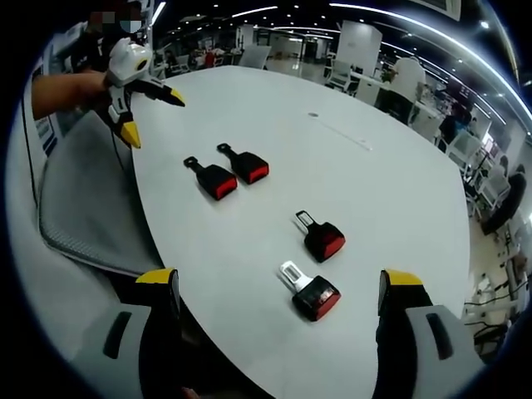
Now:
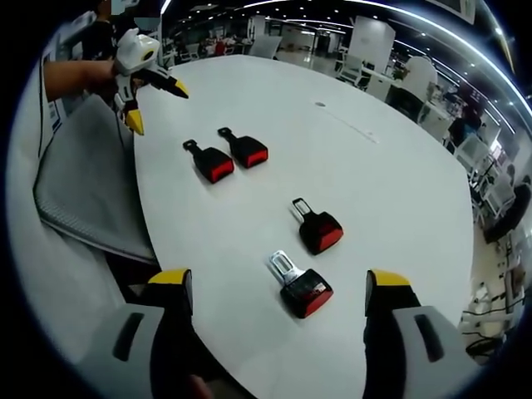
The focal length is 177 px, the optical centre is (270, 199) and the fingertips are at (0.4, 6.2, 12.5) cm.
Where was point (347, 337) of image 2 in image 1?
[356, 337]
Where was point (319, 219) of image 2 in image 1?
[322, 229]
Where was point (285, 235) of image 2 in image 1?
[291, 246]
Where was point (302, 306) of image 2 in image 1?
[313, 310]
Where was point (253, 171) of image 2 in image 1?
[256, 186]
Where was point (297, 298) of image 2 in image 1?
[309, 304]
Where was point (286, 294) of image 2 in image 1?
[298, 301]
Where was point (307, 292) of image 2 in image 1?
[317, 297]
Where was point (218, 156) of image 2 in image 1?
[220, 173]
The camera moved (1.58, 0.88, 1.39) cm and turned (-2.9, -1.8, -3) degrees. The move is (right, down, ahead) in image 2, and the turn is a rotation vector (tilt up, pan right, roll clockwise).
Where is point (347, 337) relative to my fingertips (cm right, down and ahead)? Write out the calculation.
Match in image 1: (356, 337)
Lens distortion: too large to triangulate
Depth ≈ 16.5 cm
Right of the camera ≈ 10.2 cm
Down from the camera ≈ 18.3 cm
Offset = (right, down, depth) - fingertips = (10.2, 18.3, 16.5) - (0.4, 6.2, 12.5) = (9.8, 12.1, 4.0) cm
Between the fingers? no
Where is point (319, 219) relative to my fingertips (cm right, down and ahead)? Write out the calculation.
Match in image 1: (322, 229)
Lens distortion: small
Without the rotation = (322, 229) rotated by (2.9, 1.8, 3) degrees = (326, 223)
Shift in x = 326 - 319 = 7 px, too small to triangulate
Depth ≈ 24.7 cm
Right of the camera ≈ 7.1 cm
Down from the camera ≈ 2.8 cm
Offset = (right, down, depth) - fingertips = (7.1, 2.8, 24.7) - (0.4, 6.2, 12.5) = (6.7, -3.4, 12.2) cm
Between the fingers? no
